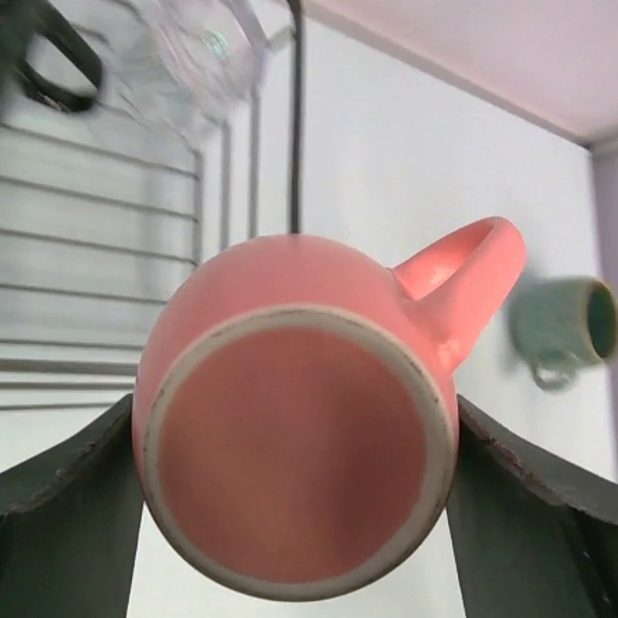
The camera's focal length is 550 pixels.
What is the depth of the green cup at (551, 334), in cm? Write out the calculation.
True size: about 12.0 cm
Opposite edges: (517, 352), (615, 303)
Size in pixels = sqrt((615 - 517)^2 + (352 - 303)^2) = 110 px
Depth = focal length * true size / size in pixels = 550 * 12.0 / 110 = 60.0 cm
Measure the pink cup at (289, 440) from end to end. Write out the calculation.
True size: about 7.4 cm
Opposite edges: (241, 590), (352, 249)
Size in pixels = sqrt((352 - 241)^2 + (590 - 249)^2) = 359 px
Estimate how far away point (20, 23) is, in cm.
22.8
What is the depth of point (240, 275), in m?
0.108
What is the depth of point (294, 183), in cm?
44.6
